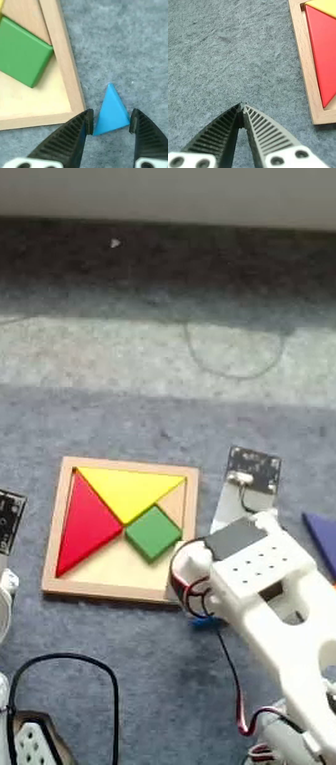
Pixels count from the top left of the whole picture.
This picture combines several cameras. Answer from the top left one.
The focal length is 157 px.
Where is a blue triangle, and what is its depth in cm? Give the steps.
Pixel: (111, 112)
Edges: (101, 108), (129, 117)
Span in pixels = sqrt((129 - 101)**2 + (117 - 108)**2) = 29 px
Actual span ~ 2.2 cm
Distance from the camera = focal length * actual span / span in pixels = 157 * 2.2 / 29 = 11.9 cm
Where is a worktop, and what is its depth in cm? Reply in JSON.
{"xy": [145, 42], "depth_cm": 10.7}
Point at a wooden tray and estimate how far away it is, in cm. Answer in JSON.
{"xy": [66, 70], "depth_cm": 10.9}
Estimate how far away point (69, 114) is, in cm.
12.2
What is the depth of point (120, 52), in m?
0.11
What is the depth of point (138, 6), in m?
0.10
